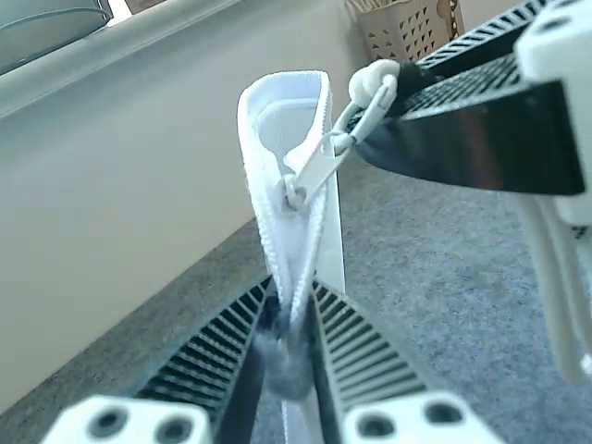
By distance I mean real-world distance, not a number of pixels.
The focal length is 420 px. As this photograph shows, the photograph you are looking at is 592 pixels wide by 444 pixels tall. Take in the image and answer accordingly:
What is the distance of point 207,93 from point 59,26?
0.164 metres

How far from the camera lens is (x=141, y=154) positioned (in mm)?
472

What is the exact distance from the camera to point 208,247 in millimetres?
539

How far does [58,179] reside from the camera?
0.425 metres

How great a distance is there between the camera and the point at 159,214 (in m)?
0.495

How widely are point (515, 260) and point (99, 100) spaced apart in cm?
42.0

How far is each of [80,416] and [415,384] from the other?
0.061 m

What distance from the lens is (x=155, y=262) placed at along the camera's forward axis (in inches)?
19.62

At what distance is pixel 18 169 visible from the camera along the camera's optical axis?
40.2 cm

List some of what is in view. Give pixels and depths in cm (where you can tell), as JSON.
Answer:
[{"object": "woven basket", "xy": [407, 28], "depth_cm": 65.0}, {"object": "pouch", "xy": [278, 121]}, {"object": "zipper slider", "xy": [310, 170]}, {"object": "wall", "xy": [140, 185], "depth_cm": 47.6}]

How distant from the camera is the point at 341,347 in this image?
9.5 cm

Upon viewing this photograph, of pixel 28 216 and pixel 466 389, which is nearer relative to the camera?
pixel 466 389

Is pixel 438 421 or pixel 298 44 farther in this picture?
pixel 298 44

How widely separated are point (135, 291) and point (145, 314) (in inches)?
1.32

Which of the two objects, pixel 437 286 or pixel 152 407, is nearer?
pixel 152 407

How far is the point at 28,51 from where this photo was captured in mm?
417

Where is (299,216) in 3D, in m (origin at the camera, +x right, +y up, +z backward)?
(0.001, 0.003, -0.128)

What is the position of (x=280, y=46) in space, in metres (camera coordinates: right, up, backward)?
(-0.019, 0.240, -0.559)
